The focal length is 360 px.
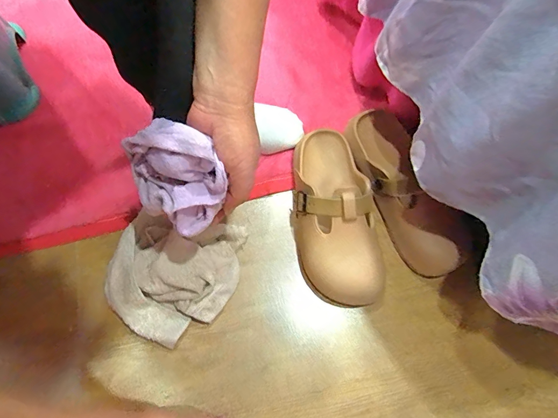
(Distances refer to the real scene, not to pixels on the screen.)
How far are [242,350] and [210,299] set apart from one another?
80 millimetres

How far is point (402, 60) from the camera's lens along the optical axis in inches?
16.80

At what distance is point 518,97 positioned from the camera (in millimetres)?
290

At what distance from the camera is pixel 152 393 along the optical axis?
43.0 centimetres

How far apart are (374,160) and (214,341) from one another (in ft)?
1.097

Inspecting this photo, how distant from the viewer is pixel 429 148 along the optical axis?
0.385m

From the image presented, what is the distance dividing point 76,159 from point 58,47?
22.0 centimetres

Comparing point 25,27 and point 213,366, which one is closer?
point 213,366

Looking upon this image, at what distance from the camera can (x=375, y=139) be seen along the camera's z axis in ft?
1.827

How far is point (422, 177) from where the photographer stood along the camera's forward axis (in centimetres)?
39.9

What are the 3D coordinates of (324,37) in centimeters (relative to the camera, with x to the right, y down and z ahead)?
(8.0, -30.8, 65.0)

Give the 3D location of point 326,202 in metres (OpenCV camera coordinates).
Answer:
(0.060, -0.009, 0.466)

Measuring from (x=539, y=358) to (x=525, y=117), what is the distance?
34.6 centimetres

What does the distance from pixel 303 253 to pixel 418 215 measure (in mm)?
161

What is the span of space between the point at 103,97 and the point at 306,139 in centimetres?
33.3

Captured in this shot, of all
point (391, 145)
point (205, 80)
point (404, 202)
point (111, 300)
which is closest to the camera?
point (205, 80)

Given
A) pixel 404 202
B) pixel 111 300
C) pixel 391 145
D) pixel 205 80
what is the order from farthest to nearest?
pixel 391 145, pixel 404 202, pixel 111 300, pixel 205 80

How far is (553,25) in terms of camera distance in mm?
268

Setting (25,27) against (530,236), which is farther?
(25,27)

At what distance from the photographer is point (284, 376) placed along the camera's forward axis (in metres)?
0.456

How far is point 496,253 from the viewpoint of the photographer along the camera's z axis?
36.4 cm

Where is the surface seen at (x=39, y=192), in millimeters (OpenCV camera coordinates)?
(-355, -25, 503)
